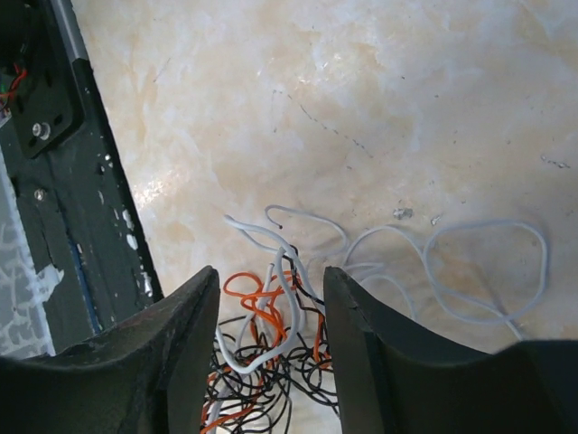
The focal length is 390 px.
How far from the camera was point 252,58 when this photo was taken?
224 mm

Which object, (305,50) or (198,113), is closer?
(305,50)

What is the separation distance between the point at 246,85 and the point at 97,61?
134 millimetres

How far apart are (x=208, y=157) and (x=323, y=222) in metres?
0.085

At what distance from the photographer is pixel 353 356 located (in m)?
0.093

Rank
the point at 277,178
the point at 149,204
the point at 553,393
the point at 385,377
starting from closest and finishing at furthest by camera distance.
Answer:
the point at 553,393, the point at 385,377, the point at 277,178, the point at 149,204

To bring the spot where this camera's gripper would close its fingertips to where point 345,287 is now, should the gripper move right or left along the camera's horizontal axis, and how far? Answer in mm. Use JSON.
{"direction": "right", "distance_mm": 23}

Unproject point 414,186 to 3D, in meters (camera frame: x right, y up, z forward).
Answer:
(0.059, 0.014, 0.186)

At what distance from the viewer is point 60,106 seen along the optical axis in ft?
0.939

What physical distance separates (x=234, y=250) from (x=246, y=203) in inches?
1.15

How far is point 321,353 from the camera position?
0.206m

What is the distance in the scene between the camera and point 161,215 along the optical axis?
0.259 m

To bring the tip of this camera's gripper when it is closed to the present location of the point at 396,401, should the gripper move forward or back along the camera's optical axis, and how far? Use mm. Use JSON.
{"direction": "back", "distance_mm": 87}

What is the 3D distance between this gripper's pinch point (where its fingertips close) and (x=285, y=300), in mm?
64

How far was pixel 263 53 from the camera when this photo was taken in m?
0.220

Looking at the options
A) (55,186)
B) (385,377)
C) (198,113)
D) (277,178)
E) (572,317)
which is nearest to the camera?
(385,377)

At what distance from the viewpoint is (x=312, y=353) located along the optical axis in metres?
0.209

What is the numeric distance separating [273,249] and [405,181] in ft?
0.263

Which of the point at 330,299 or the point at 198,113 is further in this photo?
the point at 198,113

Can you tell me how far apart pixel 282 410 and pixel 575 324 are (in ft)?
0.492

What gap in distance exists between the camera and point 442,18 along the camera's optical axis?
0.178 m

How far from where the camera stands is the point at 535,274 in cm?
16.4

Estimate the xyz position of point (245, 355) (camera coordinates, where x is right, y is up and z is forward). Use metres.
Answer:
(-0.026, -0.082, 0.229)

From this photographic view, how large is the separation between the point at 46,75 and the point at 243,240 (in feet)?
0.685

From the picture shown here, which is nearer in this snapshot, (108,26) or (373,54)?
(373,54)

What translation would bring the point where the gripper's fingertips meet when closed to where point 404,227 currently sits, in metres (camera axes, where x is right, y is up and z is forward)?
(0.061, 0.017, 0.039)

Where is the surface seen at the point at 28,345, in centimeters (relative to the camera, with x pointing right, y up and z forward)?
(-22.0, -10.9, 32.2)
